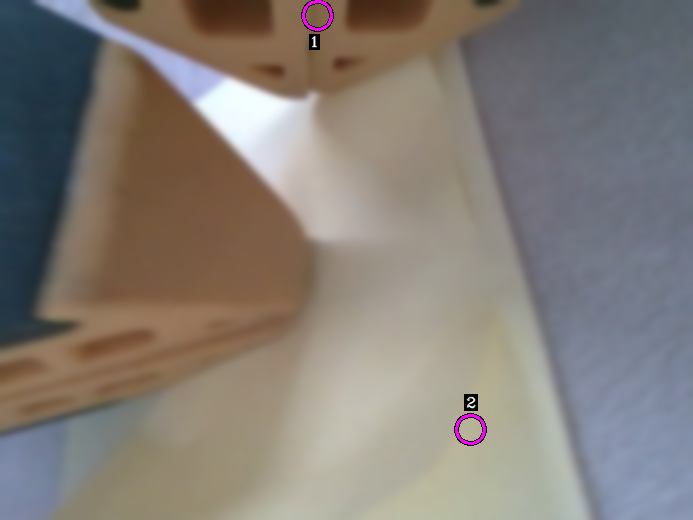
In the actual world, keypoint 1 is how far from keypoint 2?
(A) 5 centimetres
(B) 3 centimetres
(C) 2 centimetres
A
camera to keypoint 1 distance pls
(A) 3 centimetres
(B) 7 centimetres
B
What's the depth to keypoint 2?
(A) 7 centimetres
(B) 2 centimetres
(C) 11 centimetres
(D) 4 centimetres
A
